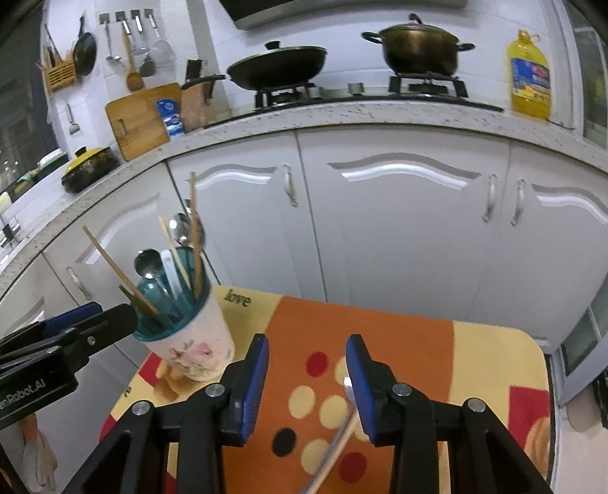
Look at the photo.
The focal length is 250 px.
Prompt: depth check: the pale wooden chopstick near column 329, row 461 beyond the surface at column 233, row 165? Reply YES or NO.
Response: NO

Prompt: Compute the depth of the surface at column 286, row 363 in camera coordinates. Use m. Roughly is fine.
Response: 0.30 m

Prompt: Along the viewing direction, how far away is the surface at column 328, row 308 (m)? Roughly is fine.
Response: 0.37 m

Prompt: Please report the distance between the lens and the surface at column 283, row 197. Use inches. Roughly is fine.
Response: 25 in

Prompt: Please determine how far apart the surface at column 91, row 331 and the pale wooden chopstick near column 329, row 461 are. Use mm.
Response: 239 mm

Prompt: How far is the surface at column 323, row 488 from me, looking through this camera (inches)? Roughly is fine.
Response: 6 in

